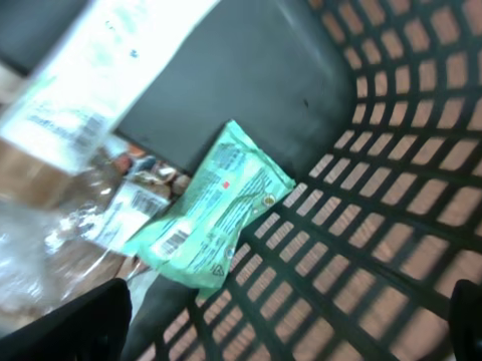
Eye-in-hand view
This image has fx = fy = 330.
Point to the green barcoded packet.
[218, 205]
